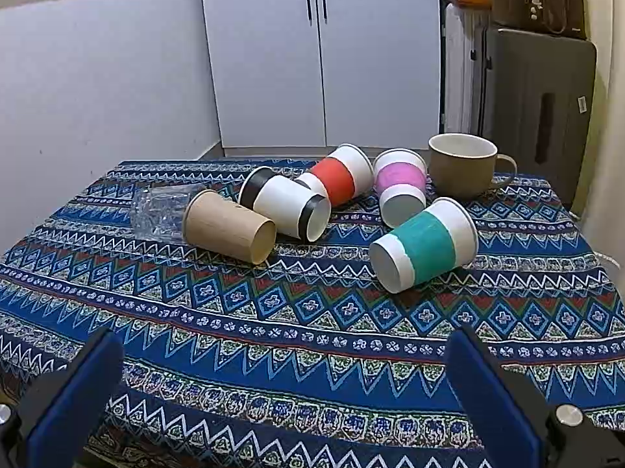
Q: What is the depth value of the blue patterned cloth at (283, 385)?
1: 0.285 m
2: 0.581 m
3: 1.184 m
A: 1: 0.285 m
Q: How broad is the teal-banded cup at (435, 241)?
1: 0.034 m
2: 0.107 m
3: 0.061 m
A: 3: 0.061 m
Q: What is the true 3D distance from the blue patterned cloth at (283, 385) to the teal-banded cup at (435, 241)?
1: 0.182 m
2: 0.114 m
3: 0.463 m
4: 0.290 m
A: 1: 0.182 m
